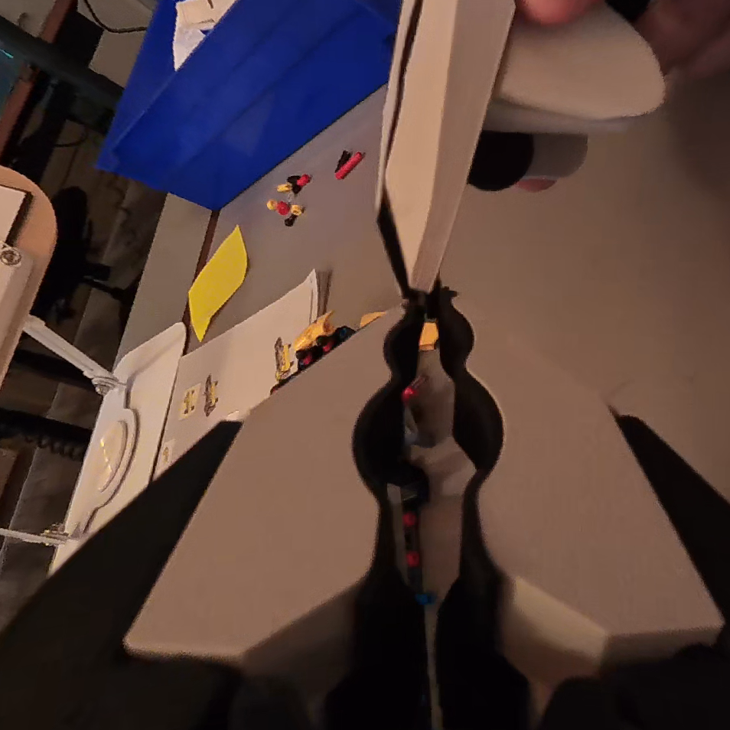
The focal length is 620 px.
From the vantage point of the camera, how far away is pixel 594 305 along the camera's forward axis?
0.720 ft

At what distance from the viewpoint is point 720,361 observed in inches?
6.90

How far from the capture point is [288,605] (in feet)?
0.229

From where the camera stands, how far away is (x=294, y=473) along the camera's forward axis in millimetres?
87

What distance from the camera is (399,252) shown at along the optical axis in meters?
0.145

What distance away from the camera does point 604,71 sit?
13.5 centimetres

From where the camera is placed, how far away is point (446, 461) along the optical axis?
9.97 inches

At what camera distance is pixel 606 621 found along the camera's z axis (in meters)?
0.064
